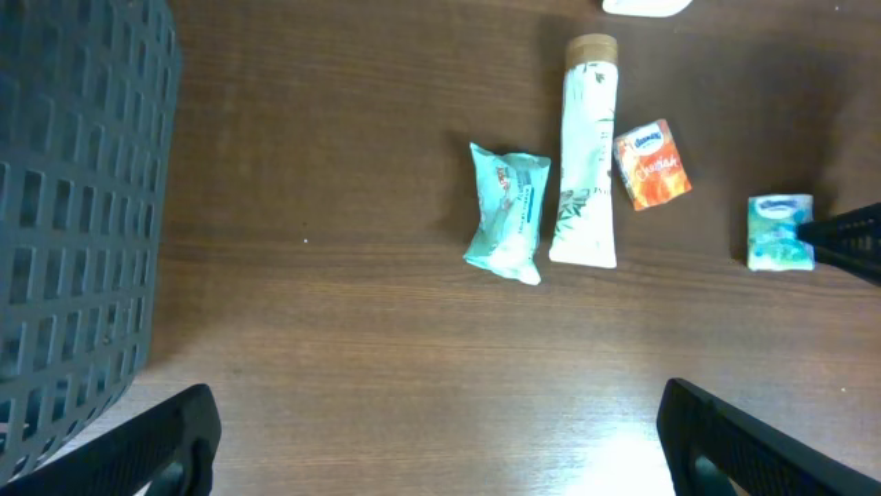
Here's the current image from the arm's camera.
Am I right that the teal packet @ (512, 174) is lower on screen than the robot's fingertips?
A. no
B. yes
A
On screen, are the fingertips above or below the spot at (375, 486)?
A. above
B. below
A
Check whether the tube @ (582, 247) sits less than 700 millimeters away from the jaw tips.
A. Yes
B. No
A
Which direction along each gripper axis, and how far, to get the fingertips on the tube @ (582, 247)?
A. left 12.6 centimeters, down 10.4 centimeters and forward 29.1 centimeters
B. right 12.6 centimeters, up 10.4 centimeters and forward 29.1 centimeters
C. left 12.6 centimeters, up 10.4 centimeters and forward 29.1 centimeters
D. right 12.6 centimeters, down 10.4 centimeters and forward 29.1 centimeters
D
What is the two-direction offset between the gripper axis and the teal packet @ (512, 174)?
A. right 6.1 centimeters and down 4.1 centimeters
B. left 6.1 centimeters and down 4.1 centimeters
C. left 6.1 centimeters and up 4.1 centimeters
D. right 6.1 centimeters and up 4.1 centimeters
A
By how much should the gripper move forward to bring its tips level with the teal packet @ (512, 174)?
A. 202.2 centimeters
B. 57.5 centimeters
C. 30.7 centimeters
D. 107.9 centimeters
C
